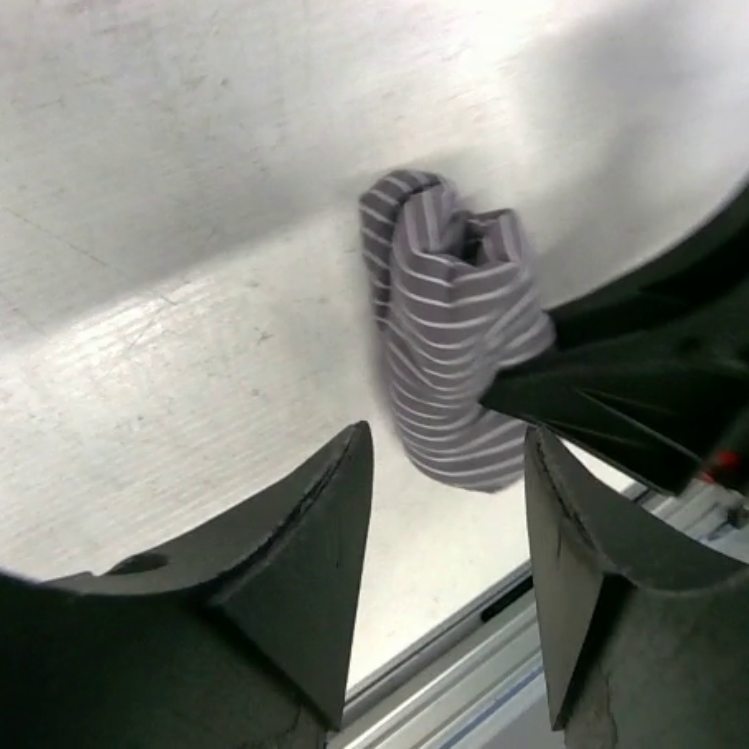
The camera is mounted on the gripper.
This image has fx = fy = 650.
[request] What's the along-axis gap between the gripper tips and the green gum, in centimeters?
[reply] This photo doesn't show any green gum.
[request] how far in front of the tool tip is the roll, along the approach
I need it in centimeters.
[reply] About 5.4 centimeters
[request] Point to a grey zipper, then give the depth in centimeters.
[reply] This photo doesn't show any grey zipper.
